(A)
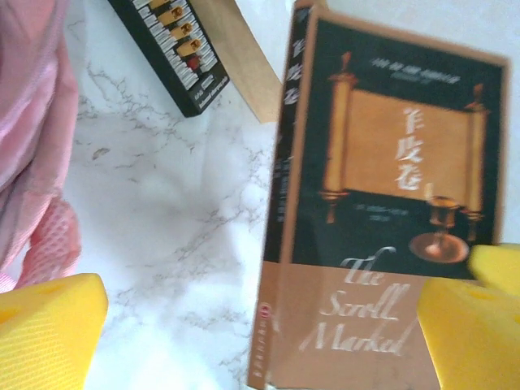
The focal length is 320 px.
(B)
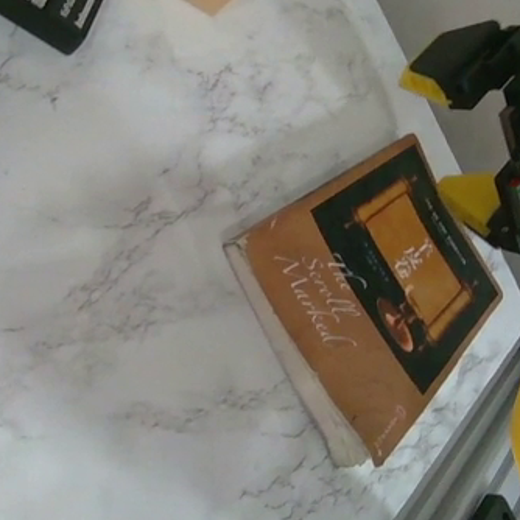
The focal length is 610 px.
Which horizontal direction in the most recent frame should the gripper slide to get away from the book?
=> left
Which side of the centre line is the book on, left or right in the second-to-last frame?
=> right
